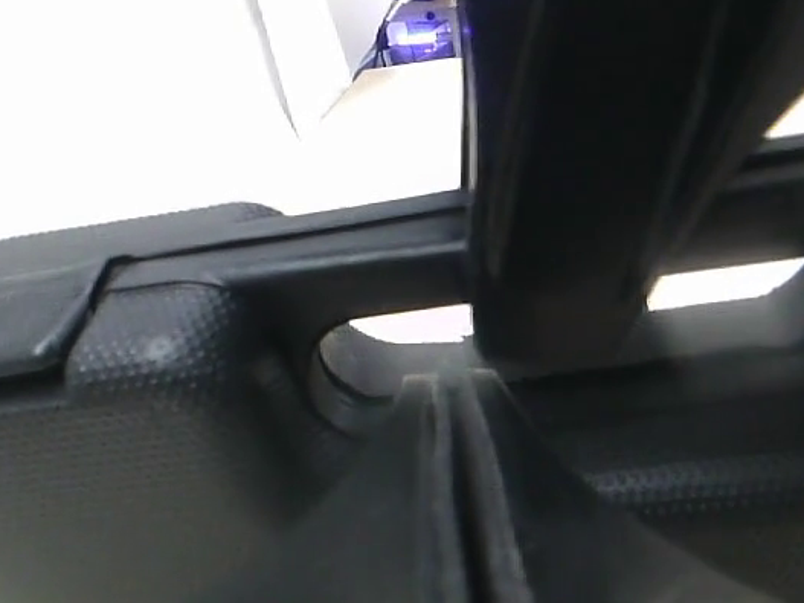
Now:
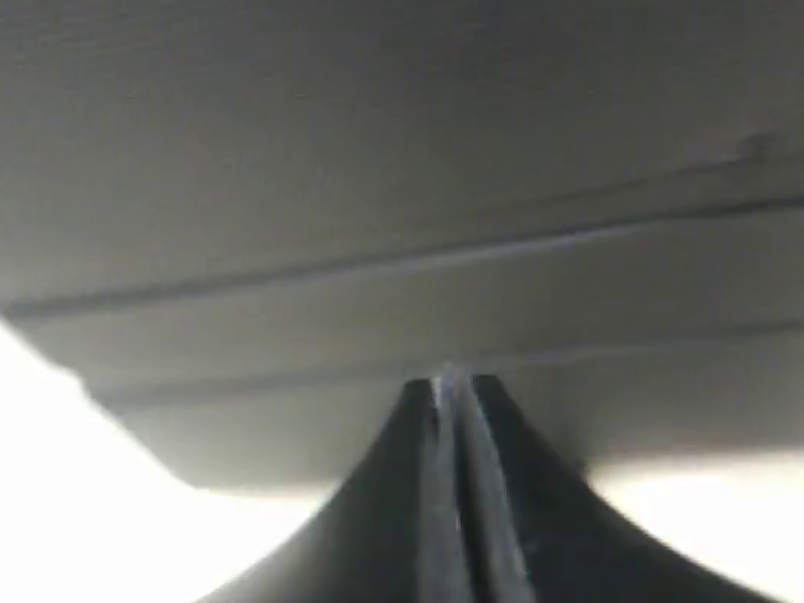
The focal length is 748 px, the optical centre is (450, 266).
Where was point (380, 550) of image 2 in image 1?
on the gripper
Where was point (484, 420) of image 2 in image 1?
on the gripper
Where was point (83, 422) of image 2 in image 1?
out of view
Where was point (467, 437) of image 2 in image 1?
on the gripper
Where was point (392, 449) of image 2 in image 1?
on the gripper
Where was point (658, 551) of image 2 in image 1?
on the gripper
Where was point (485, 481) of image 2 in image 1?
on the gripper
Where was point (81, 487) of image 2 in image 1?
out of view
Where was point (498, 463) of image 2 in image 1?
on the gripper
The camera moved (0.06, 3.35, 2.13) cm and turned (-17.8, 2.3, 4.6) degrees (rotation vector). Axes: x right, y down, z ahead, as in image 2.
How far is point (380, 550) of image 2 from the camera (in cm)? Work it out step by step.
Same point in image 1: it moves with the camera, so can't triangulate
Depth ≈ 6.7 cm
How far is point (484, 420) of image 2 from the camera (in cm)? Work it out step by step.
Same point in image 1: it moves with the camera, so can't triangulate
Depth ≈ 9.8 cm
